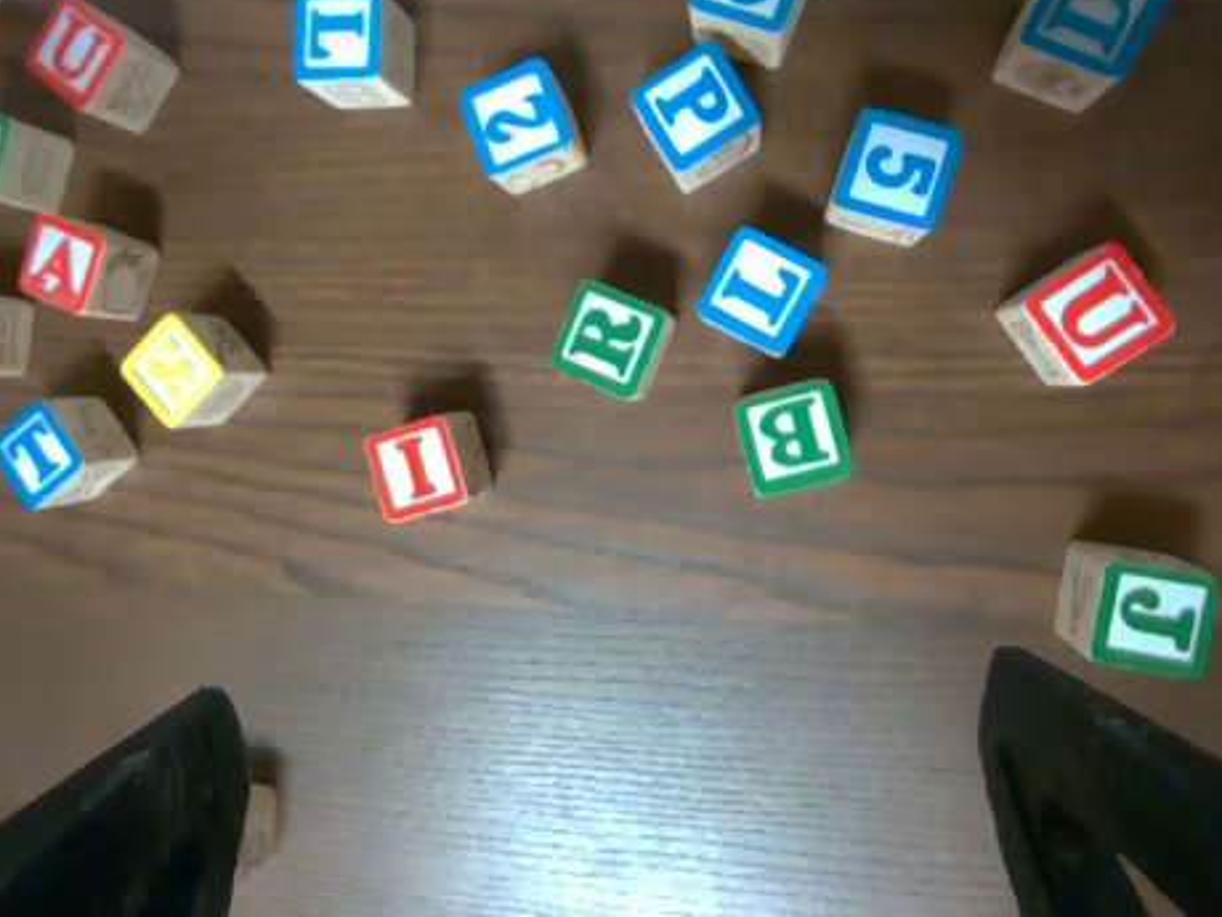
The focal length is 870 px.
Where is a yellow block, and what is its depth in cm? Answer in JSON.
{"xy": [174, 370], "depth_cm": 29.7}
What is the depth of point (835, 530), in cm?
28.7
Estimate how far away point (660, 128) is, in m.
0.261
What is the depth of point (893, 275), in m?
0.279
